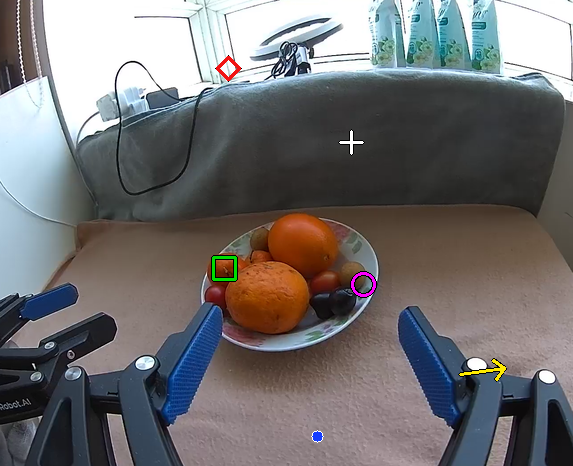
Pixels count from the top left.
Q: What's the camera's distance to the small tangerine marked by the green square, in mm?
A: 259
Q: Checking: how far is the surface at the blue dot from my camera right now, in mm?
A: 158
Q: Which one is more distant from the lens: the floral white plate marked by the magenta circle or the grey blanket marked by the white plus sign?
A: grey blanket
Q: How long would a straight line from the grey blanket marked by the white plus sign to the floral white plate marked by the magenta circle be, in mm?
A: 167
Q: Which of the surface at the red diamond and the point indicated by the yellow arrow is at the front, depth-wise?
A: point indicated by the yellow arrow
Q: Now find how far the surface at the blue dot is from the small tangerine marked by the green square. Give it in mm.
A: 171
